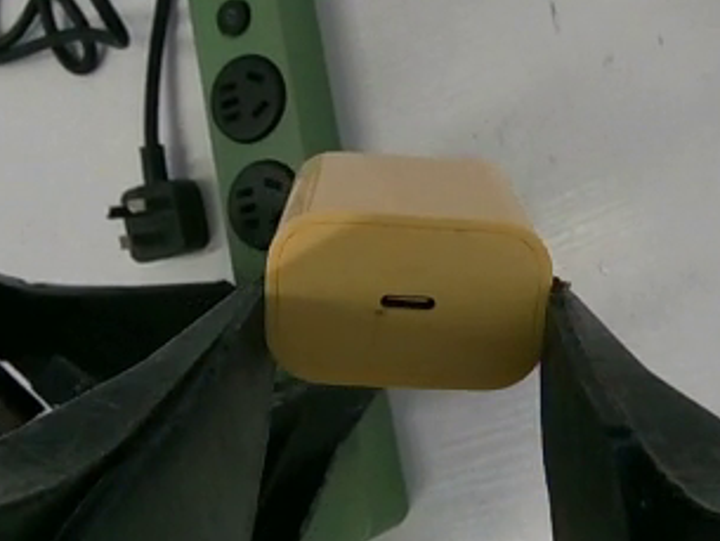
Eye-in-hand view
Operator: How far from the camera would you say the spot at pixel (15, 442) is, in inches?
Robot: 3.6 inches
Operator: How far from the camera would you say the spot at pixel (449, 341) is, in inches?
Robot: 5.6 inches
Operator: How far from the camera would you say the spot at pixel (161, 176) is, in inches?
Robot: 16.9 inches
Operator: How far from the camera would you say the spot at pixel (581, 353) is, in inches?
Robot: 4.4 inches
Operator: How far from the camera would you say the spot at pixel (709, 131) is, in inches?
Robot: 12.6 inches
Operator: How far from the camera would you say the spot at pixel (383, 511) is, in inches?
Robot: 14.6 inches
